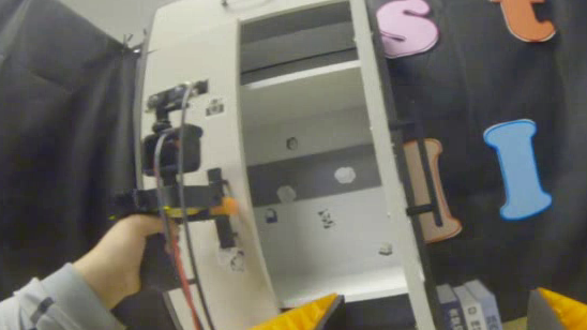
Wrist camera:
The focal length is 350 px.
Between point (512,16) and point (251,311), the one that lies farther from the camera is point (512,16).
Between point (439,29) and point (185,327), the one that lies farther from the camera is point (439,29).
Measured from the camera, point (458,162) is 0.839 meters away.
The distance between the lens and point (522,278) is 0.775 meters.
